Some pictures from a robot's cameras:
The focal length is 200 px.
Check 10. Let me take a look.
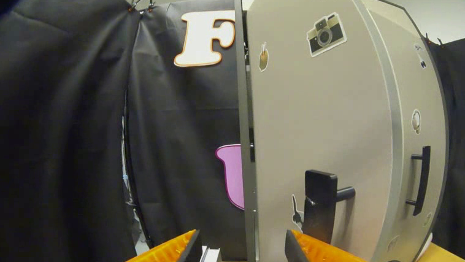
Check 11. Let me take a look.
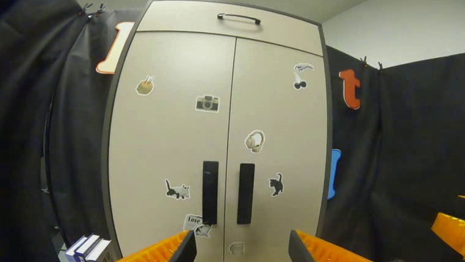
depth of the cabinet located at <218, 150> Around 15.8 inches.
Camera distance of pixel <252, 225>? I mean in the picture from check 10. Around 12.7 inches.
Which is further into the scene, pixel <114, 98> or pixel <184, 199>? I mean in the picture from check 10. Pixel <184, 199>.
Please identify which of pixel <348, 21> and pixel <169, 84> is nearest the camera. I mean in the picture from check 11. Pixel <169, 84>.
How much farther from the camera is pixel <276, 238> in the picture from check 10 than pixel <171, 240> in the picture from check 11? 5.3 inches.
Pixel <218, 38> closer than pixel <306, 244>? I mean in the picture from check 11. No.
